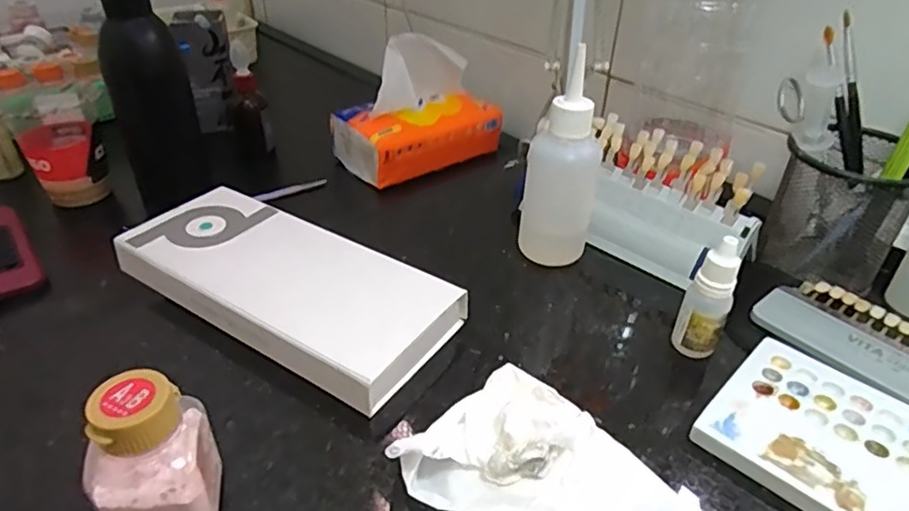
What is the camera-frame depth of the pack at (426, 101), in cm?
67.6
